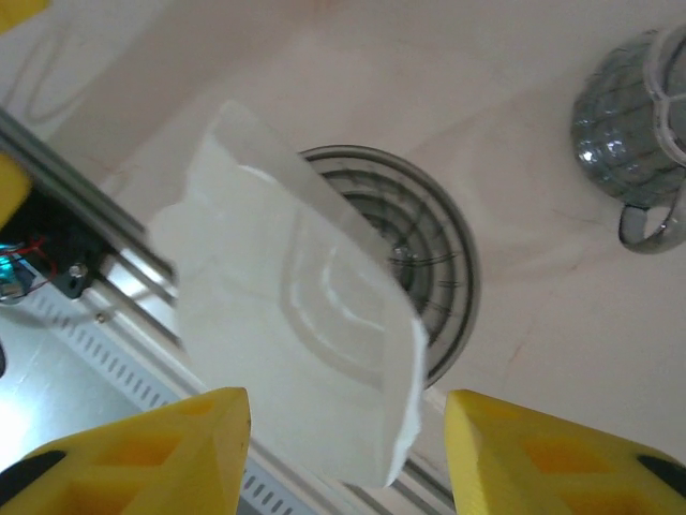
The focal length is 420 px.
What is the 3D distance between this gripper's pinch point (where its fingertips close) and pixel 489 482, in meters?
0.035

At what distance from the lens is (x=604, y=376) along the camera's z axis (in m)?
0.307

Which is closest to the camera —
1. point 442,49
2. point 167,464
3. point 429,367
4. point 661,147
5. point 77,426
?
point 167,464

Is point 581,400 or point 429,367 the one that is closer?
point 429,367

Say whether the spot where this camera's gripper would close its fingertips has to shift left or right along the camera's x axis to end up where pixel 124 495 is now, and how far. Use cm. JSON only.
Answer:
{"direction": "left", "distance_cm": 3.2}

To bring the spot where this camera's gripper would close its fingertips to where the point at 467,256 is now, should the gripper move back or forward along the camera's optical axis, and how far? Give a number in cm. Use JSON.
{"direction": "forward", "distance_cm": 6.0}

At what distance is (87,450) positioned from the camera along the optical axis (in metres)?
0.064

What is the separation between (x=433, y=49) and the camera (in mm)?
306

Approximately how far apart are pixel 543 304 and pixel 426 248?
17.5 centimetres

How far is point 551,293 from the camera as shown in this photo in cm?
30.8

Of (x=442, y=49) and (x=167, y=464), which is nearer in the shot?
(x=167, y=464)

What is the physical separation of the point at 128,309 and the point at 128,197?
106 mm

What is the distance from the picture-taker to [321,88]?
32.9 cm

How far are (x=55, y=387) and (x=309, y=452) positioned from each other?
0.409 meters

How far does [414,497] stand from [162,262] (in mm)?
303

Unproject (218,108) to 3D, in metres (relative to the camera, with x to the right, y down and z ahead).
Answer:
(-0.103, -0.124, 0.351)

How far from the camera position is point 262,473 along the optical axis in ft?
1.273

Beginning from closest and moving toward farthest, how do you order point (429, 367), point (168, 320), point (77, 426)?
point (429, 367) → point (168, 320) → point (77, 426)

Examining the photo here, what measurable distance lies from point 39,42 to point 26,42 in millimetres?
14

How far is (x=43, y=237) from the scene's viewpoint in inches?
15.57

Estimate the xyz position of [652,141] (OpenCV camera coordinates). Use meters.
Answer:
(0.162, -0.060, 0.217)

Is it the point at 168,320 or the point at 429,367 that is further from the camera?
the point at 168,320

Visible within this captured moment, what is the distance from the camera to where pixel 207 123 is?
355 millimetres

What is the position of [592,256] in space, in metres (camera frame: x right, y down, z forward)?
(0.180, 0.000, 0.299)

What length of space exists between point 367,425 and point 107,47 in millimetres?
392

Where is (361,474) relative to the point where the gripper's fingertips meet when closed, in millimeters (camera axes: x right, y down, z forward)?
(6, 42, 51)

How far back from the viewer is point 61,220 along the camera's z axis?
1.292ft
